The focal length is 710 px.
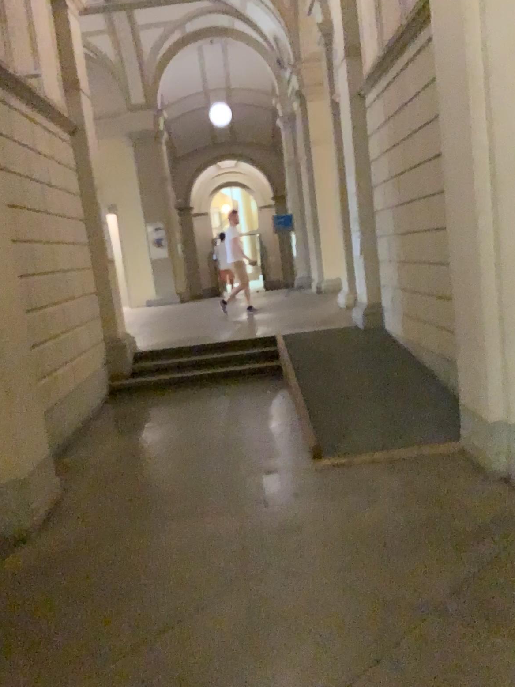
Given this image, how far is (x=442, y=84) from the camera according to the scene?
13.5 ft

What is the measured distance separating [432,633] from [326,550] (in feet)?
2.89

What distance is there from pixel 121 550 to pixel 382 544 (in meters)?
1.35

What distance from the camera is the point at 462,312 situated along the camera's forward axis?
4143 mm

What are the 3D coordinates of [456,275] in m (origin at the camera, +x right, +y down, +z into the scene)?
(1.15, -0.39, 4.12)

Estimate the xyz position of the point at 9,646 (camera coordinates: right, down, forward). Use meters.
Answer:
(-1.00, 1.22, 2.84)

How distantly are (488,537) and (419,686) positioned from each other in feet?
3.89

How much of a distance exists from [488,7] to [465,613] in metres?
2.98

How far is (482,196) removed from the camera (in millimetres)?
3872

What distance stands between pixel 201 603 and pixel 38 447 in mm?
1758

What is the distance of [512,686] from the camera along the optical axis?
86.3 inches

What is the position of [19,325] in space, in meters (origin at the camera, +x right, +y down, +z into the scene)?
(-1.42, -0.10, 4.25)

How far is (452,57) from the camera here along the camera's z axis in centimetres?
395

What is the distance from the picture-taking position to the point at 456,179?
3.96 m

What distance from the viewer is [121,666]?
8.49 feet

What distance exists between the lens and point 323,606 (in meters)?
2.84

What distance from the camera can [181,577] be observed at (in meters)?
3.27
